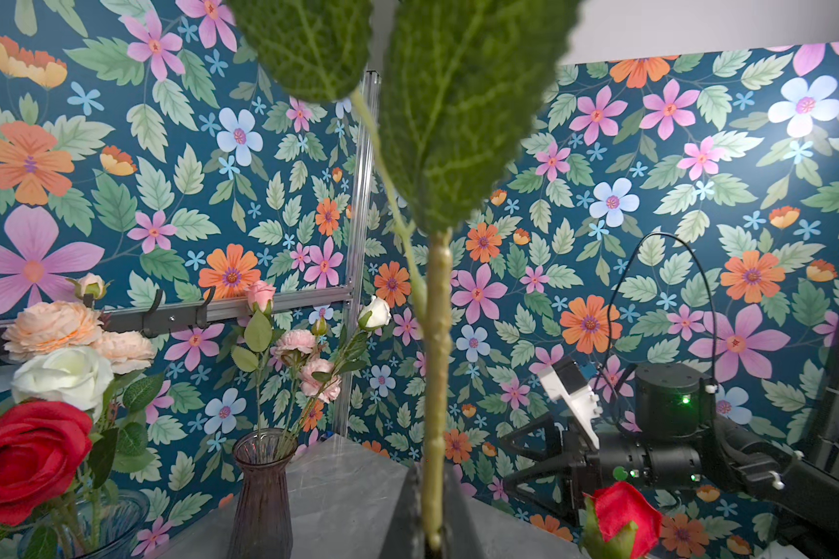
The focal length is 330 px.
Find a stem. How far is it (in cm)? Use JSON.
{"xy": [438, 344], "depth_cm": 6.8}
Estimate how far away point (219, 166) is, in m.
0.574
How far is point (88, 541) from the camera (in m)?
0.337
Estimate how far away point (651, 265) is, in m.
0.658
